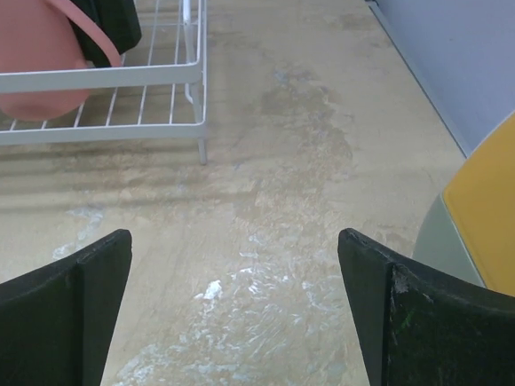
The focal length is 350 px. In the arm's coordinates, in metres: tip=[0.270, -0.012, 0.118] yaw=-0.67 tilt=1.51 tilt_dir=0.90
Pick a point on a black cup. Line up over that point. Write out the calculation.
Black cup: at (106, 11)
Going straight down, the gripper lands at: (238, 316)
Gap right in the image ~ -0.113 m
Gap up in the image ~ 0.238 m
Image right, in the arm's axes = (cos(yaw), sin(yaw)) = (cos(-0.67), sin(-0.67)) = (0.784, -0.621)
Image up, in the arm's axes = (-sin(yaw), cos(yaw)) = (0.621, 0.784)
Move = gap right * image right + gap up * image up = -0.113 * (0.784, -0.621) + 0.238 * (0.621, 0.784) = (0.059, 0.257) m
Goal = tip + move = (0.270, -0.012) + (0.059, 0.257) = (0.329, 0.245) m
Length of the move = sqrt(0.059**2 + 0.257**2) = 0.264 m
Already lined up (within 0.02 m)? 0.264 >= 0.02, so no
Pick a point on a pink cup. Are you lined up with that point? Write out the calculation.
Pink cup: at (13, 35)
Going straight down, the gripper lands at: (238, 316)
Gap right in the image ~ -0.155 m
Gap up in the image ~ 0.160 m
Image right, in the arm's axes = (cos(yaw), sin(yaw)) = (cos(-0.67), sin(-0.67)) = (0.784, -0.621)
Image up, in the arm's axes = (-sin(yaw), cos(yaw)) = (0.621, 0.784)
Move = gap right * image right + gap up * image up = -0.155 * (0.784, -0.621) + 0.160 * (0.621, 0.784) = (-0.022, 0.222) m
Goal = tip + move = (0.270, -0.012) + (-0.022, 0.222) = (0.248, 0.210) m
Length of the move = sqrt((-0.022)**2 + 0.222**2) = 0.223 m
Lined up (within 0.02 m)? 0.223 >= 0.02, so no
